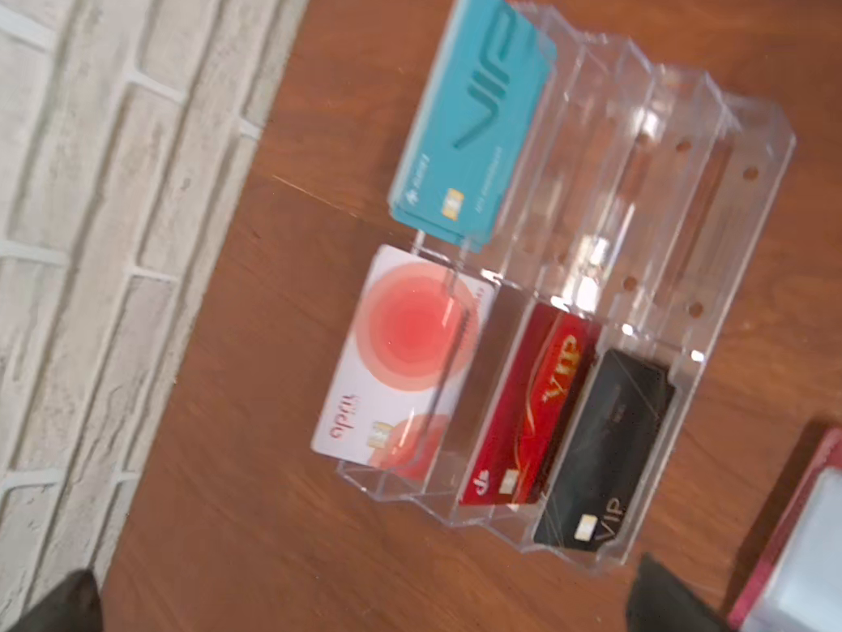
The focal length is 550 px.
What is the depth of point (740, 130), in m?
0.250
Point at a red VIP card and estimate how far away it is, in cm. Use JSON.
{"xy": [552, 358], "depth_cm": 23.4}
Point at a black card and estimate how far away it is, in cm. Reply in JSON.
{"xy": [627, 393], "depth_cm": 23.4}
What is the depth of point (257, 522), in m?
0.410
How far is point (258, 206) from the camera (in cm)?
45.8
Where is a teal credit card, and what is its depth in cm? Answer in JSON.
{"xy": [492, 65], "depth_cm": 22.1}
